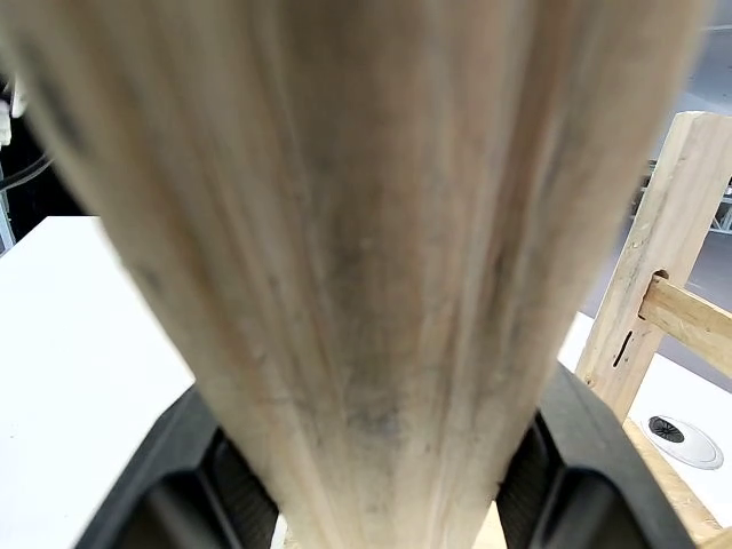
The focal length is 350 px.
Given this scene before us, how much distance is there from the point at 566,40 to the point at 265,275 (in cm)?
5.4

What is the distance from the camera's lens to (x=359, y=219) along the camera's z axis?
0.056 meters

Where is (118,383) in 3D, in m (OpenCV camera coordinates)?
(-0.207, 0.073, 0.278)

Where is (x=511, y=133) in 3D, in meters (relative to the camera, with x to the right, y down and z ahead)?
(0.020, -0.023, 0.051)

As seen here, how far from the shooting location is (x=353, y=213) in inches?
2.18

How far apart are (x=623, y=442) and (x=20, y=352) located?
42.5cm

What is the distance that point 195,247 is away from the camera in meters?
0.056

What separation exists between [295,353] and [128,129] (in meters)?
0.042

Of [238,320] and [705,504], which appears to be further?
[705,504]

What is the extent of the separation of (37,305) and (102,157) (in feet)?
1.448

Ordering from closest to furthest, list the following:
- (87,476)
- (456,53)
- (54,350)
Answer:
(456,53) → (87,476) → (54,350)

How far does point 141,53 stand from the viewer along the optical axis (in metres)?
0.043

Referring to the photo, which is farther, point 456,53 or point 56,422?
point 56,422

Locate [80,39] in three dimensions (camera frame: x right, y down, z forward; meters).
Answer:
(-0.040, -0.034, 0.046)

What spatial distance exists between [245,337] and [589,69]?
0.214ft

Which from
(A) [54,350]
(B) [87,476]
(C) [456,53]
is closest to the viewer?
(C) [456,53]

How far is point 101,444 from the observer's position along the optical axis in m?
0.229

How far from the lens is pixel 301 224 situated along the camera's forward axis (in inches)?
2.18

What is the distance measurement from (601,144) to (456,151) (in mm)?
20

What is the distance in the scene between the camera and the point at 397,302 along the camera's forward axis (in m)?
0.059

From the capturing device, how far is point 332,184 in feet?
0.177

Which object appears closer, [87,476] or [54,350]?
[87,476]

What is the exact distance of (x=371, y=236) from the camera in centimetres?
5.6
